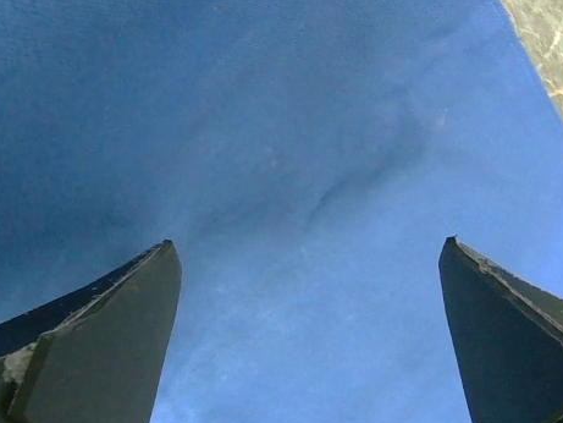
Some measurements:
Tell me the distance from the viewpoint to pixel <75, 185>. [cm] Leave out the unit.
14.9
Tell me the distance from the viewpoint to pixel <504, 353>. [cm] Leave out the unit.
9.9
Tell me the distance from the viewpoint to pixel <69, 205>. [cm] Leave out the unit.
15.1
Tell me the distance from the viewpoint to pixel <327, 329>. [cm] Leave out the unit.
21.4
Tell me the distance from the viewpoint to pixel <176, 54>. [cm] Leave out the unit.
14.7
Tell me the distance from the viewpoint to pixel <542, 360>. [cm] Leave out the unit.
8.2
